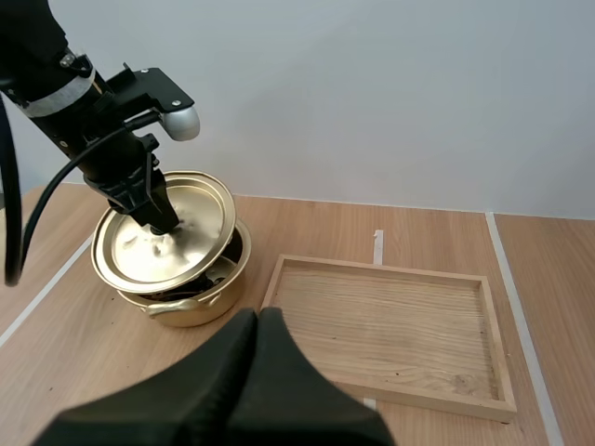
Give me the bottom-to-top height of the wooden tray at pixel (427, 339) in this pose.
22 mm
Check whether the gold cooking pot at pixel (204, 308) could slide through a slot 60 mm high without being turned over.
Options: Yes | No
No
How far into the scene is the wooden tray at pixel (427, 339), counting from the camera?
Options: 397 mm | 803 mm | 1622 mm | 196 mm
397 mm
